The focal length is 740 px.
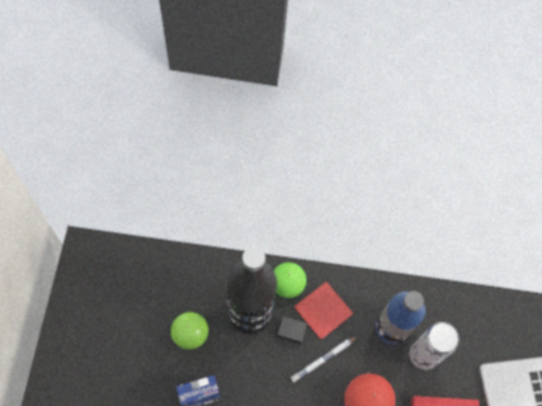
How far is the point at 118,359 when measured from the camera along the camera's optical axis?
1252 millimetres

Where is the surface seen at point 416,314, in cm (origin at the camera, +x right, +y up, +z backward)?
(23.2, -17.6, -115.2)

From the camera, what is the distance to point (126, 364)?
4.100 ft

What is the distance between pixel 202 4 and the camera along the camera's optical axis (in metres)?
2.20

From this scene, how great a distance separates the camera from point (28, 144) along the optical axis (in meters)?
2.42

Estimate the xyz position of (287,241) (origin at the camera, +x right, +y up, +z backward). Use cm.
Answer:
(5.2, -12.3, -232.5)

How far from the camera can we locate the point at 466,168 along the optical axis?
2458mm

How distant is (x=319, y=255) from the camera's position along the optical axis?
7.581 ft

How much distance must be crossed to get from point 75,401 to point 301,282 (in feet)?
1.39

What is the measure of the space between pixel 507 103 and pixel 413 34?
41.9 cm

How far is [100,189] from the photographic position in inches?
93.23

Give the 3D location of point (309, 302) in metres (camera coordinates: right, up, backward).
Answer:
(0.068, -0.177, -1.301)

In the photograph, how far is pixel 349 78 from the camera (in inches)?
101.47

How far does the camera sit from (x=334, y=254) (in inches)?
91.13
